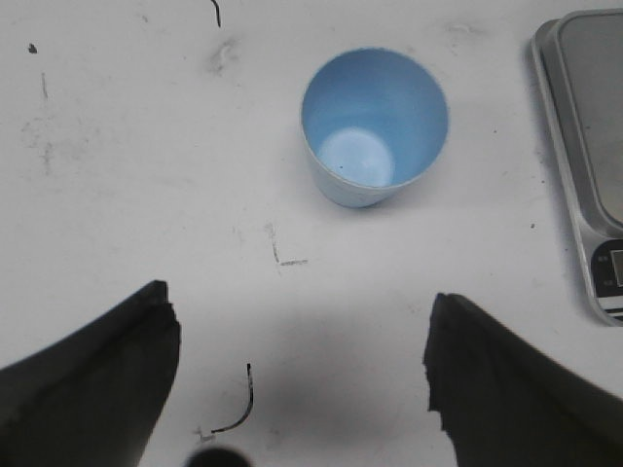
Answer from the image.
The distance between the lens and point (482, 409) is 9.1 cm.
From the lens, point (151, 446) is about 27.1 cm away.
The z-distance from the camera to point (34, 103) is 31.8 cm.
